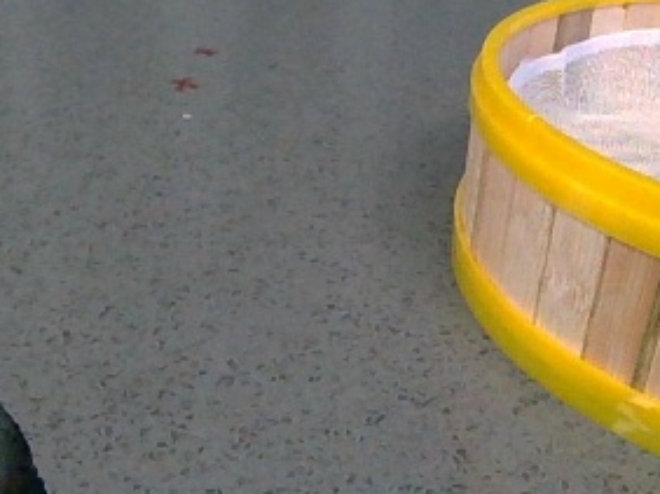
[request] From this vantage point, how far off is the spot at (642, 76)? Roughly is fine. Use a full sentence.
[reply] Along the camera's viewing axis, the spot at (642, 76) is 362 mm out.
[request] How far into the scene is the spot at (335, 83), counting from the camera? Roughly is fine. Use a full sentence.
[reply] From the viewpoint of this photo, the spot at (335, 83) is 450 mm away.
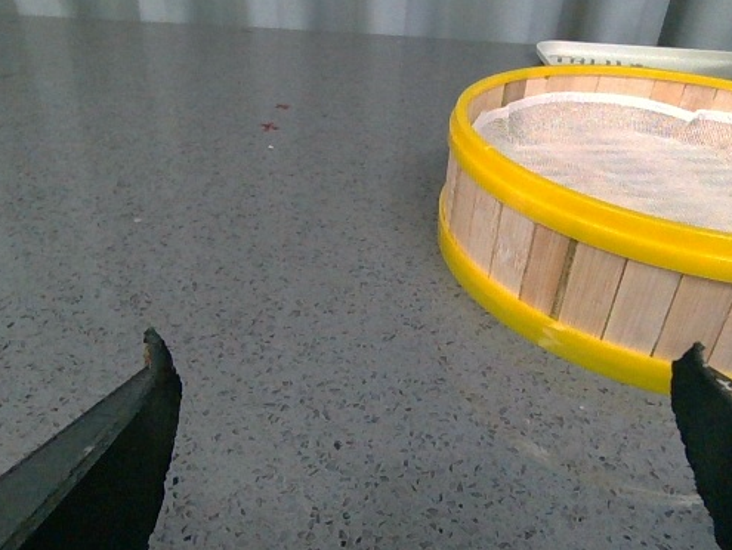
[request] From this vantage point, how far off is the spot at (336, 380)? Roughly is fine. Use a full sentence.
[reply] Along the camera's viewing axis, the spot at (336, 380) is 216 mm out.
[request] How far into the scene is the spot at (404, 207), counting from the camera? Roughly is fine. Use a full sentence.
[reply] From the viewpoint of this photo, the spot at (404, 207) is 335 mm away.
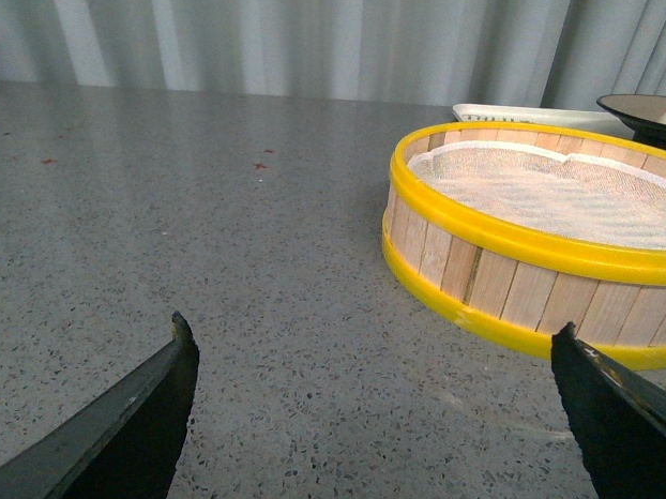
[request] From this vantage point, how far off is the spot at (321, 393)? Roughly is fine. Use a full sentence.
[reply] Along the camera's viewing axis, the spot at (321, 393) is 191 mm out.
[request] How far into the scene is the spot at (314, 486), counting from the camera? Roughly is fine. Use a full sentence.
[reply] From the viewpoint of this photo, the spot at (314, 486) is 154 mm away.
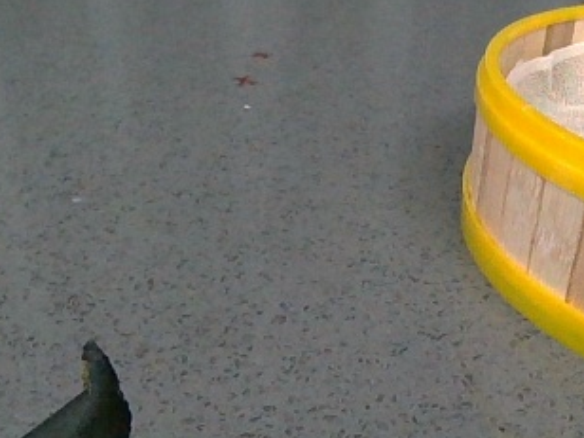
[request] From this vantage point, how far off is the spot at (349, 217)? Roughly is fine. Use a full sentence.
[reply] Along the camera's viewing axis, the spot at (349, 217) is 309 mm out.
[request] How far into the scene is the spot at (493, 389), counting from the camera? Roughly is fine. Use a full sentence.
[reply] From the viewpoint of this photo, the spot at (493, 389) is 218 mm away.
